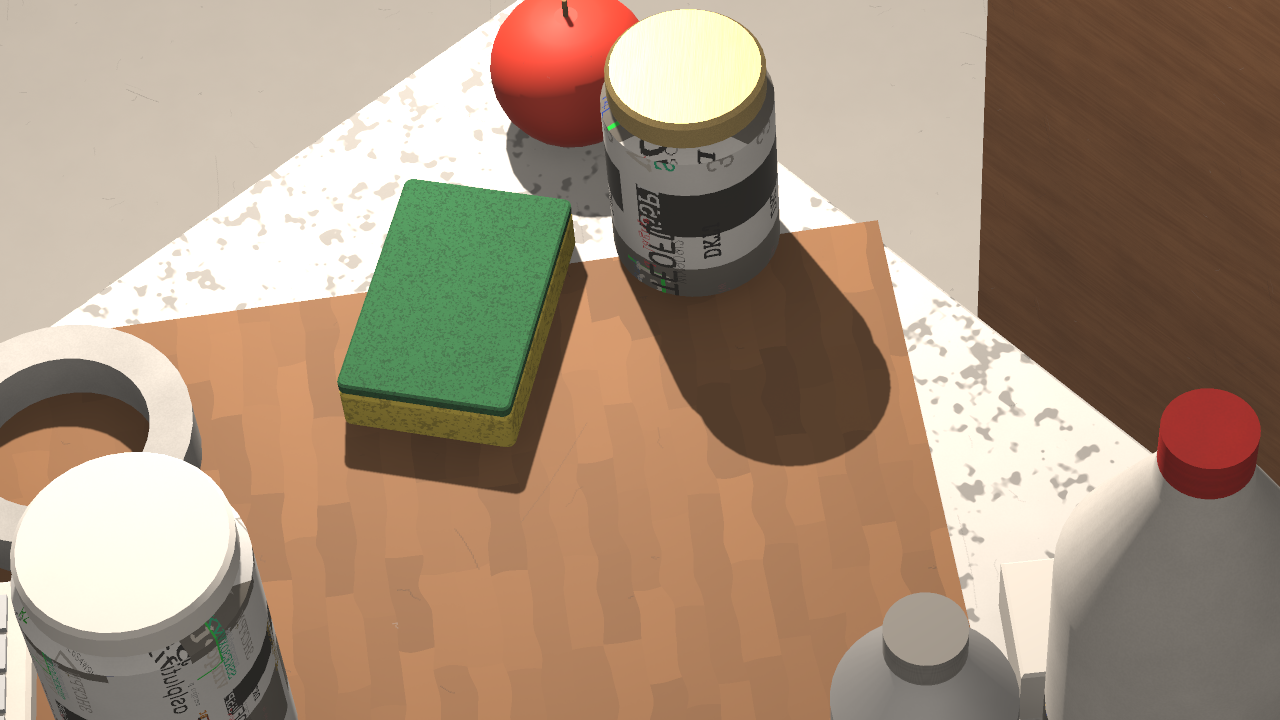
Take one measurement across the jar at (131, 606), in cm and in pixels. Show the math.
True size ≈ 8.7 cm
Edges: (23, 635), (258, 572)
Apparent size = sqrt((258 - 23)^2 + (635 - 572)^2) = 243 px
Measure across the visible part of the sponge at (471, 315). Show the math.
True size ≈ 7.8 cm
Edges: (370, 285), (546, 338)
Apparent size = sqrt((546 - 370)^2 + (338 - 285)^2) = 184 px
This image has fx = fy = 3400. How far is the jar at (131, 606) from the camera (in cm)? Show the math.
Distance from the camera = focal length * true size / apparent size = 3400 * 8.7 / 243 = 121.7 cm
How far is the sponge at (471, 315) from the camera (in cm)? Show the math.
Distance from the camera = focal length * true size / apparent size = 3400 * 7.8 / 184 = 144.1 cm
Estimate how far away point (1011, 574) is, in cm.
132.7
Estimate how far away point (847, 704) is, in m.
1.204
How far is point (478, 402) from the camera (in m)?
1.397
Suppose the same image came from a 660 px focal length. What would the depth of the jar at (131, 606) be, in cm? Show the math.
Distance from the camera = focal length * true size / apparent size = 660 * 8.7 / 243 = 23.6 cm
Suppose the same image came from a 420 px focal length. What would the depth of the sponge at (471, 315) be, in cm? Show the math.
Distance from the camera = focal length * true size / apparent size = 420 * 7.8 / 184 = 17.8 cm
